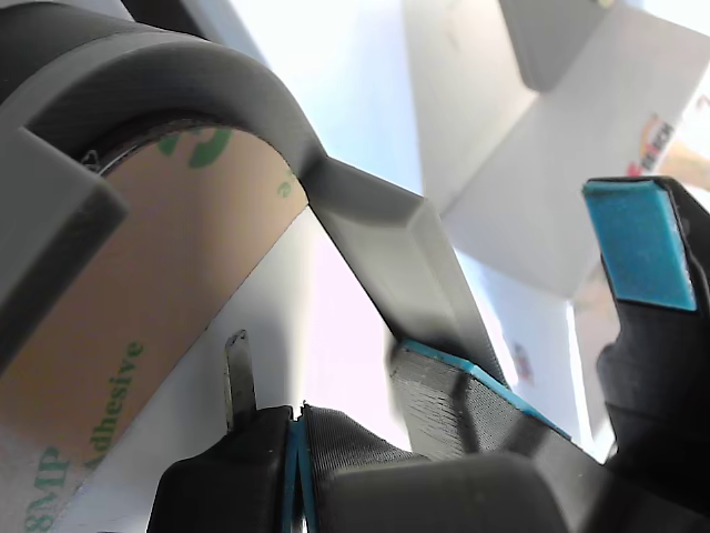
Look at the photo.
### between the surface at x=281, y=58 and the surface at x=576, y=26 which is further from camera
the surface at x=576, y=26

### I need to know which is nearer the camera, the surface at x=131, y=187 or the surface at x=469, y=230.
the surface at x=131, y=187

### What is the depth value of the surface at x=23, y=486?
approximately 3.6 inches

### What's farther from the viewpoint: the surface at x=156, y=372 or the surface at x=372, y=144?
the surface at x=372, y=144

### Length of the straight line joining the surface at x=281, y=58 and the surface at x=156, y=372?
approximately 5.8 inches

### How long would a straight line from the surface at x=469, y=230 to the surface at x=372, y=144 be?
approximately 2.8 inches

